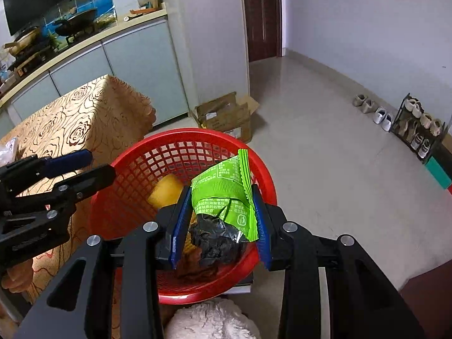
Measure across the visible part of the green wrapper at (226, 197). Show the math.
True size ≈ 3.3 cm
Edge pixels: (192, 202), (251, 194)
Size in the image = √((251 - 192)² + (202 - 194)²) = 60 px
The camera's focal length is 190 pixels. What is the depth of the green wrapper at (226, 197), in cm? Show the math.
Distance from the camera = focal length · true size / size in the image = 190 · 3.3 / 60 = 10.4 cm
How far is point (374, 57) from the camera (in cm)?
109.0
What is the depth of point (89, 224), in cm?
15.9
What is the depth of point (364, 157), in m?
0.94
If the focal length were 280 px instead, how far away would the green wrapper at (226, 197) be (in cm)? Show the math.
Distance from the camera = focal length · true size / size in the image = 280 · 3.3 / 60 = 15.4 cm
